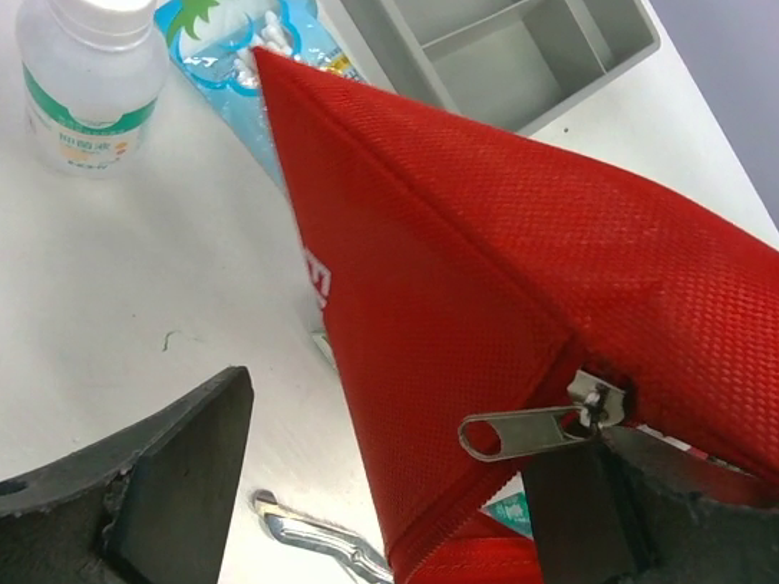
| the white bottle at (92, 45) L/R | left |
| gripper advance to level with the white bottle at (92, 45) (millimetres) | 87 |
| closest to fingertips between the red pouch at (487, 260) and the grey divided tray at (502, 45) | red pouch |
